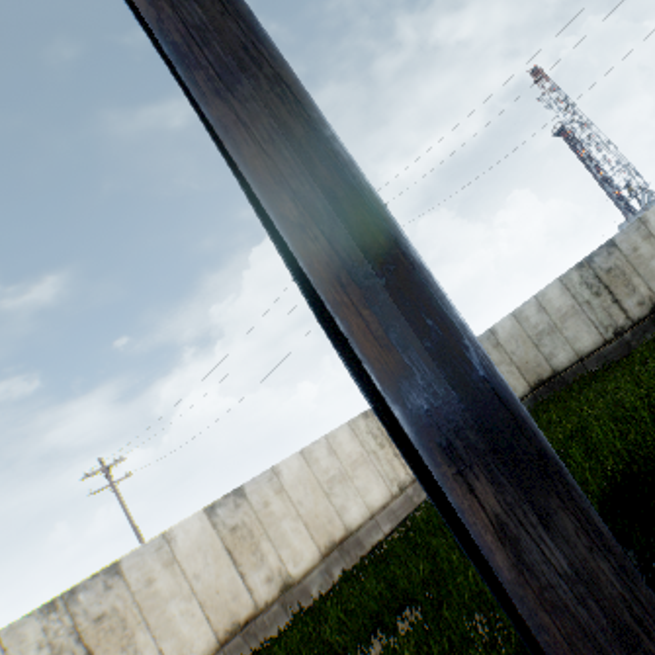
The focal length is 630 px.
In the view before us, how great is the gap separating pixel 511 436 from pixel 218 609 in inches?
677

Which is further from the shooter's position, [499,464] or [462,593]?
[462,593]

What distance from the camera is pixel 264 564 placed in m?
18.1

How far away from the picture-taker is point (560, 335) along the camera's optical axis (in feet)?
74.3

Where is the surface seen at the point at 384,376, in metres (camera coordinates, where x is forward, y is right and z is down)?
(1.18, 0.11, 0.08)

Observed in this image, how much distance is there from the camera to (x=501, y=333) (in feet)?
79.3

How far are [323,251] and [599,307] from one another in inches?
885

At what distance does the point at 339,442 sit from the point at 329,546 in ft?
11.0

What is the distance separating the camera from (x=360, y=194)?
121cm

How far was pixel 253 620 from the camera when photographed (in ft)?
56.4

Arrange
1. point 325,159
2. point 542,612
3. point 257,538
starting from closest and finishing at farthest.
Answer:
point 542,612 < point 325,159 < point 257,538

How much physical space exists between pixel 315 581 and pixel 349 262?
1877 cm

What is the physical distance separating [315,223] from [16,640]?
15628 mm

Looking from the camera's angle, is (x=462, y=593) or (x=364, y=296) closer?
(x=364, y=296)

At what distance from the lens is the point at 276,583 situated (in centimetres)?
1802

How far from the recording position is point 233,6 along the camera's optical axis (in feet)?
4.30

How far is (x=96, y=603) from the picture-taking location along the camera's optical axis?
50.8 feet

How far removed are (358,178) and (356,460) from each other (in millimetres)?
21088

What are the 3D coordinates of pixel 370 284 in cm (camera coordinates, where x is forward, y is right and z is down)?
(116, 8, -8)

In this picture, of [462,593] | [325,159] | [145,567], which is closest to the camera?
[325,159]

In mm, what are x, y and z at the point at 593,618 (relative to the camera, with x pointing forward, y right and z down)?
(1036, 435, 467)

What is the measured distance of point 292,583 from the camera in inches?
719

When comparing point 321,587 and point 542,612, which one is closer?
point 542,612
